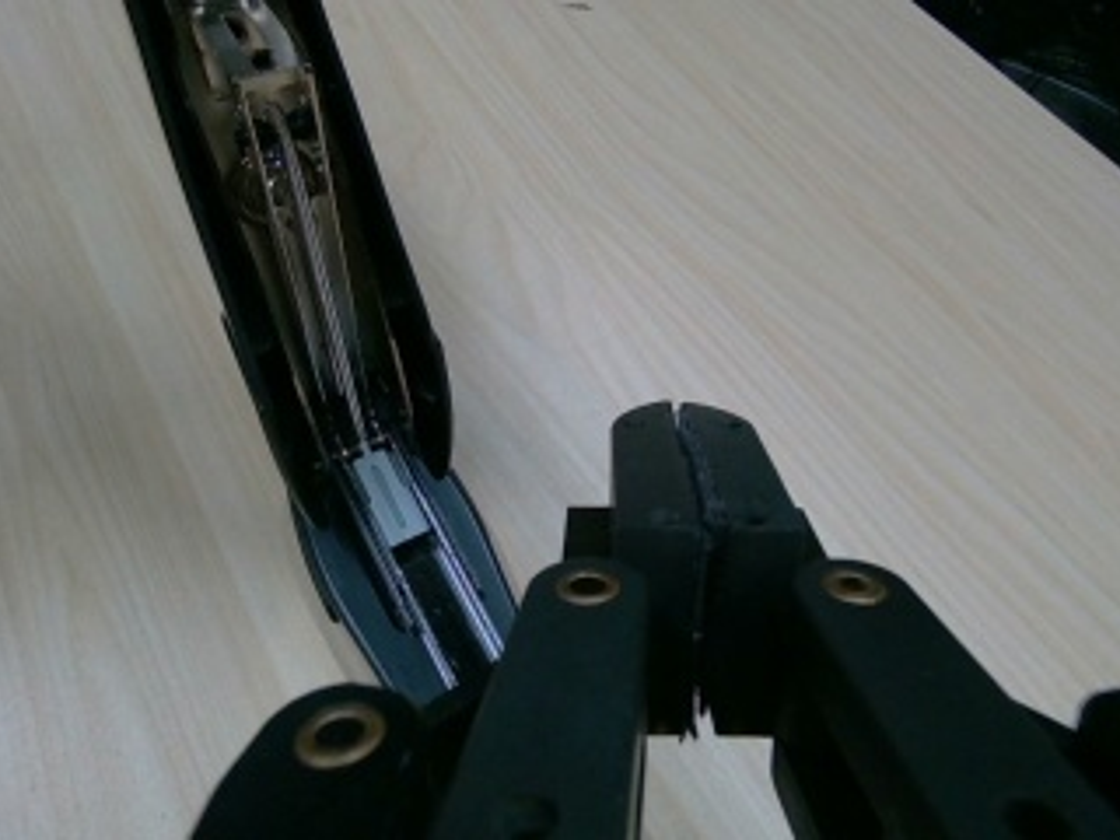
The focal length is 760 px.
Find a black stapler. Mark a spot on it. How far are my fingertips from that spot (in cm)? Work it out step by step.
Where the fingertips would meet: at (667, 463), depth ≈ 11.2 cm
Black stapler: at (337, 351), depth ≈ 19.5 cm
Forward = object depth - fingertip depth = 19.5 - 11.2 = 8.3 cm
Right of the fingertips ≈ -7.8 cm
Down from the fingertips ≈ -2.4 cm
Straight-line distance = √(forward² + right² + down²) = √(8.3² + (-7.8)² + (-2.4)²) = 11.6 cm
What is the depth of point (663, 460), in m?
0.09
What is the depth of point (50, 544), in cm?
23.1
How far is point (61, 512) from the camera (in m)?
0.24
